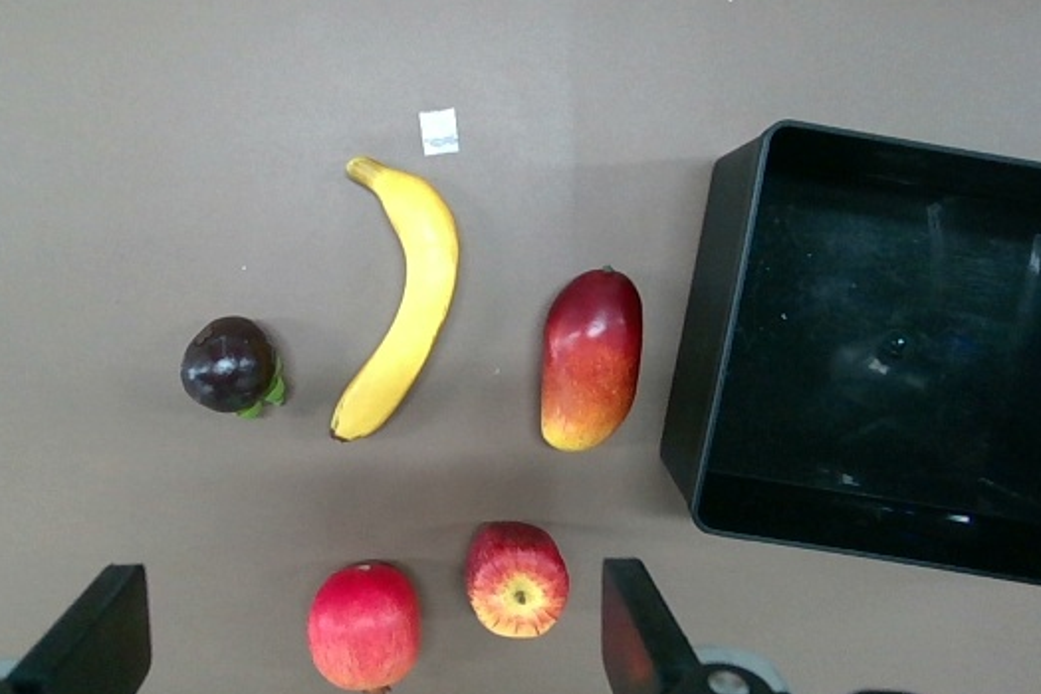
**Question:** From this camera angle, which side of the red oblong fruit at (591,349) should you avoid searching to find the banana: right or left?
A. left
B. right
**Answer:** B. right

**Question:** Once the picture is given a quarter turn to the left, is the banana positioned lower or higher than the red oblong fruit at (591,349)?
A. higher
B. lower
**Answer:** B. lower

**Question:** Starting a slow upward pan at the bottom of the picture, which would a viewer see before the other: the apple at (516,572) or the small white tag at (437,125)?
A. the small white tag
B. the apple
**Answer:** B. the apple

